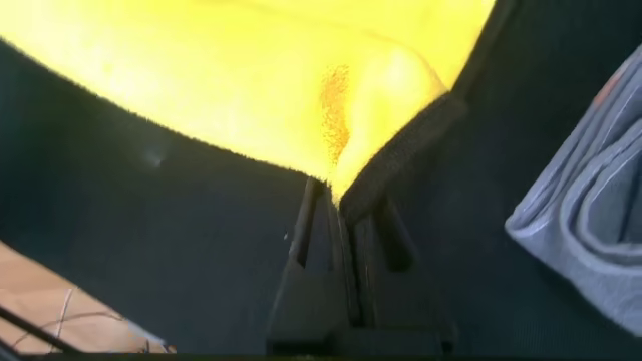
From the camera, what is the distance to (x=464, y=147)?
0.206 meters

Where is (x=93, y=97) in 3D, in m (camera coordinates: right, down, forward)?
(-0.162, -0.062, 0.232)

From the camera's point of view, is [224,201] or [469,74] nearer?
[469,74]

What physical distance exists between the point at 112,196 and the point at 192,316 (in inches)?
4.39

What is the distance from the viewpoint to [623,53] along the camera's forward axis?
18.7cm

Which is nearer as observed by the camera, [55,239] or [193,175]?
[193,175]

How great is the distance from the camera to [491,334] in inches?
8.97

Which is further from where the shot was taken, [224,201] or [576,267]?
[224,201]

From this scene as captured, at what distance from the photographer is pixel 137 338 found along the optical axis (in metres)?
0.278

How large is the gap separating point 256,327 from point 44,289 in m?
0.191

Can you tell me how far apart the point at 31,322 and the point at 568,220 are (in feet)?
1.392

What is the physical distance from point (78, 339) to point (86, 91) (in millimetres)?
224

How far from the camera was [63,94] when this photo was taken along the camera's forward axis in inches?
9.24

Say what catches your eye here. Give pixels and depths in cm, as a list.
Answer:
- grey towel [593,210]: 15.9 cm

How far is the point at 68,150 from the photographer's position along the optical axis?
0.242 meters

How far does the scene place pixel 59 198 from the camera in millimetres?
251

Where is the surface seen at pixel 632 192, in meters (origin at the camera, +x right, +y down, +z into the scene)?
(0.160, 0.004, 0.164)

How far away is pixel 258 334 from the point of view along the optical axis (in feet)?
0.827
